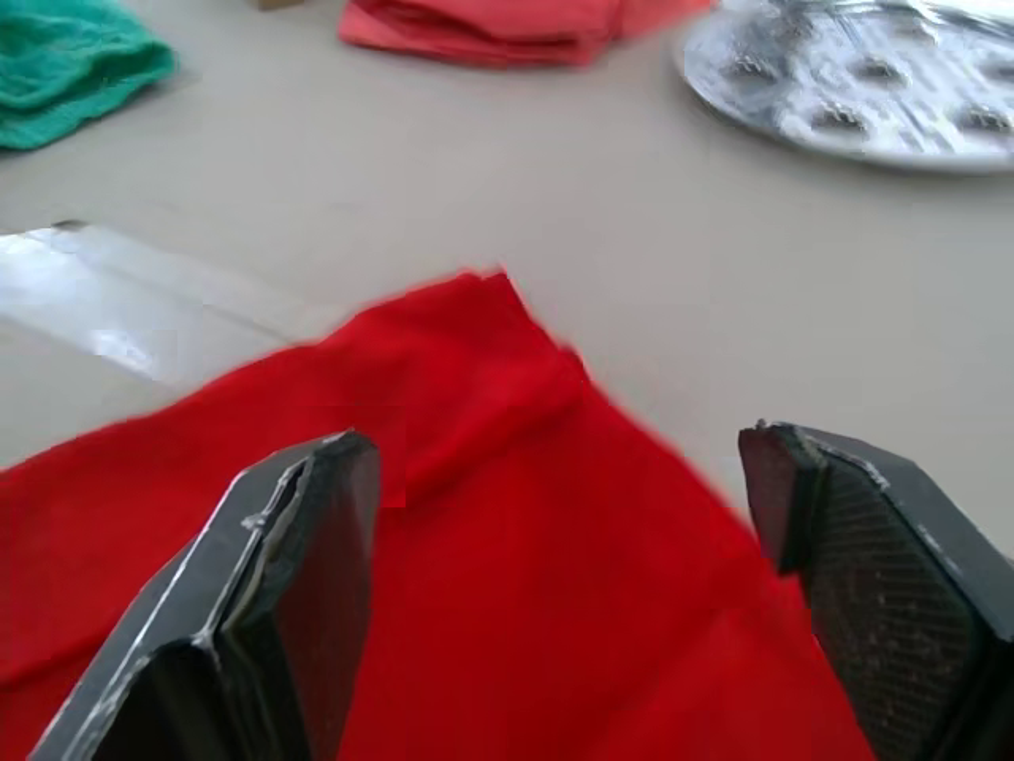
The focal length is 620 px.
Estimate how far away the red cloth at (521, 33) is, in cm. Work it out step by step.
Real size ~ 18.8 cm
Edge pixels: (339, 33), (644, 33)
Apparent size = 644 - 339 = 305 px
Depth = focal length * real size / apparent size = 620 * 18.8 / 305 = 38.2 cm
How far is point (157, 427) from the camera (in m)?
0.18
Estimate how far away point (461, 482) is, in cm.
16.2
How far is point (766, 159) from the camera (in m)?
0.27
